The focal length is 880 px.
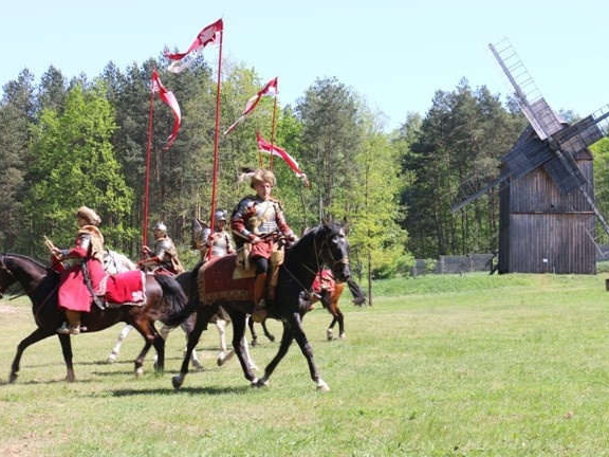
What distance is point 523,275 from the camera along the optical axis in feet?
174

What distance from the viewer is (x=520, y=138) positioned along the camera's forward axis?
184ft

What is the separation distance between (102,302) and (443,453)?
8.25 metres

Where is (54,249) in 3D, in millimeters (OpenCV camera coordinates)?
(-4143, 342, 14565)

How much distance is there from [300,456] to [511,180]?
49000mm

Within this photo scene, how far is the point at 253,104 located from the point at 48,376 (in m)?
14.6

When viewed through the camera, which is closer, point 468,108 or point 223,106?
point 223,106

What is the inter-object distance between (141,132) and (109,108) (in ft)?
15.3

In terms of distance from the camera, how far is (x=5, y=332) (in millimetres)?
31745

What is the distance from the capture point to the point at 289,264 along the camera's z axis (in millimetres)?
12584

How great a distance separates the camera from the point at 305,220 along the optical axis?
240ft

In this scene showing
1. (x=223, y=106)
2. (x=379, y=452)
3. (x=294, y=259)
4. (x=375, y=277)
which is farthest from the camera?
(x=375, y=277)

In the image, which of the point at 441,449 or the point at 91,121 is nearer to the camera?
the point at 441,449

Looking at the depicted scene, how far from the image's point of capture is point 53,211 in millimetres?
69664

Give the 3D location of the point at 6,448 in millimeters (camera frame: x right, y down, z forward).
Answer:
(-2888, 2129, 8524)

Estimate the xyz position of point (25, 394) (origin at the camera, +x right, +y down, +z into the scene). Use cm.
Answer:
(-393, 234, 1240)

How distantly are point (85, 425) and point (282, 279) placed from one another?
12.9ft

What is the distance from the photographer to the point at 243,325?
1359 cm

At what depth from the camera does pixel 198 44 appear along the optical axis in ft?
75.7

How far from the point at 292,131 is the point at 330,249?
217ft

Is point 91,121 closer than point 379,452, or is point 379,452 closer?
point 379,452

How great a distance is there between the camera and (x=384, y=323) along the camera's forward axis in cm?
2803

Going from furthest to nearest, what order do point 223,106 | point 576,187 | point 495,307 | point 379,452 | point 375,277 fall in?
point 375,277 > point 223,106 > point 576,187 > point 495,307 > point 379,452
